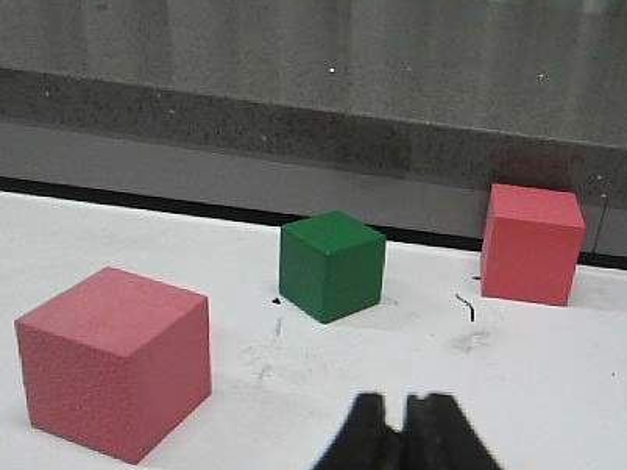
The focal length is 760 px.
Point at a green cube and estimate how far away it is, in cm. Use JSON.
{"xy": [329, 263], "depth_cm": 45.4}
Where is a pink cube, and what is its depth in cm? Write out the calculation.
Pixel: (114, 361)
Edges: (16, 331), (211, 392)
Apparent size = √((211 - 16)² + (392 - 331)²) = 204 px
Real size ≈ 9.6 cm
Distance = focal length · real size / apparent size = 760 · 9.6 / 204 = 35.8 cm
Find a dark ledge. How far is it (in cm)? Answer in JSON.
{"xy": [414, 122], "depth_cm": 54.6}
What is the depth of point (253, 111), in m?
0.552
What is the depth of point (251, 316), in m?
0.473
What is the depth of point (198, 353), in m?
0.378
